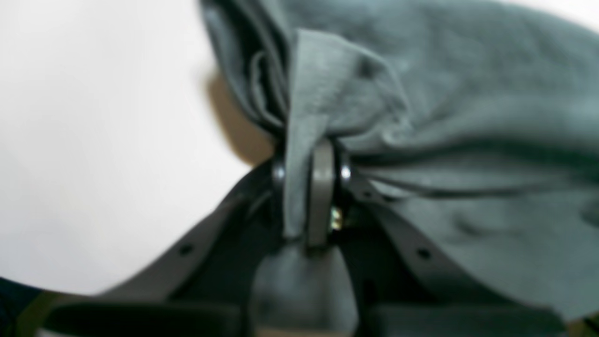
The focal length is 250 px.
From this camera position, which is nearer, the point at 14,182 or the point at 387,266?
the point at 387,266

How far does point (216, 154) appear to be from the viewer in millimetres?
125

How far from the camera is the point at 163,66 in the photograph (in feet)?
0.383

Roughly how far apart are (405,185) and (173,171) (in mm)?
123

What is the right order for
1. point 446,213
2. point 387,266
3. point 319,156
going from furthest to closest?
point 446,213, point 319,156, point 387,266

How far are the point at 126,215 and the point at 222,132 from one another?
0.220 ft

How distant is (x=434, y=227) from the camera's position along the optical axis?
15.1 cm

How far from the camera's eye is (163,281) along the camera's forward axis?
54 millimetres

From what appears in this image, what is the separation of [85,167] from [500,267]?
240mm

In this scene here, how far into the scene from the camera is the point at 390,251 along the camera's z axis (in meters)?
0.066

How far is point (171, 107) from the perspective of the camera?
120mm

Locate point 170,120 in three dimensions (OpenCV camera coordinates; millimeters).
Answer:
(-64, -24, 121)

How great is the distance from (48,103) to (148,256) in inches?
3.45

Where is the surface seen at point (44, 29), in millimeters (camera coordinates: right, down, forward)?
(-118, -64, 112)

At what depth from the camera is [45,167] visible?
4.87 inches

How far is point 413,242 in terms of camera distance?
0.220 feet

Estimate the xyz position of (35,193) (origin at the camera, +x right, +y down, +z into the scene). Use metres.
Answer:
(-0.136, 0.011, 0.126)

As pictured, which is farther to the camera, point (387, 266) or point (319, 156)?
point (319, 156)

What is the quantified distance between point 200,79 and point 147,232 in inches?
3.28

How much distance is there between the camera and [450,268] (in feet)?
0.197

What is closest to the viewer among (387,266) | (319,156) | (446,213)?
(387,266)
